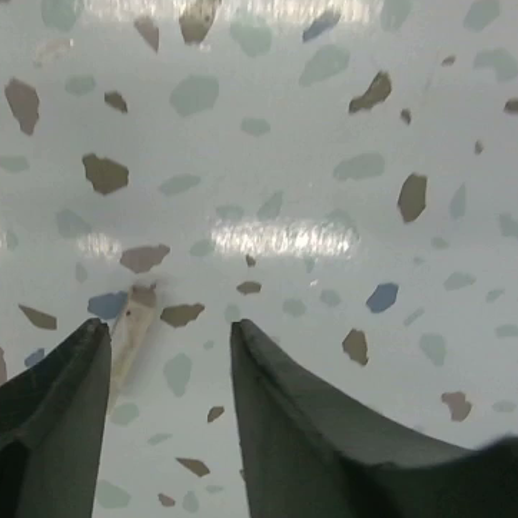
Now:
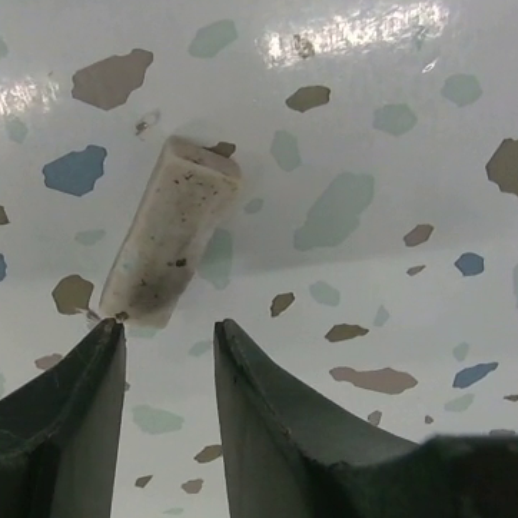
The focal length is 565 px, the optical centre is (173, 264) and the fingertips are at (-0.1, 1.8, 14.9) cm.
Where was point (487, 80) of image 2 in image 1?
[343, 295]
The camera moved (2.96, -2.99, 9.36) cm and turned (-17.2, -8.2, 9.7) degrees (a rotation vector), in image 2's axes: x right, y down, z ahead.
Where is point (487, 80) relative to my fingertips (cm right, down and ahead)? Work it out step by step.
Same point in image 1: (343, 295)
Lens distortion: small
Without the rotation = (343, 295) rotated by (17.2, 8.2, -9.7) degrees = (433, 80)
Shift in x = 433 - 487 = -54 px
Pixels from centre = 433 - 173 = 260 px
Depth = (focal length · move right - pixels from centre · move ahead) / shift = (565 · 2.96 - 260 · 9.36) / (-54) = (1672.4 - 2433.6) / (-54) = -761.2 / (-54) = 14.1 cm
Right of the camera = (x - centre x) · depth / focal length = (487 - 173) · 14.1 / 565 = 7.8 cm
Down from the camera = (y - centre y) · depth / focal length = (80 - 264) · 14.1 / 565 = -4.6 cm
Offset = (right, down, depth) - fingertips = (7.8, -4.6, 14.1) - (-0.1, 1.8, 14.9) = (7.9, -6.4, -0.8) cm
Would the fingertips close on that exact spot? no
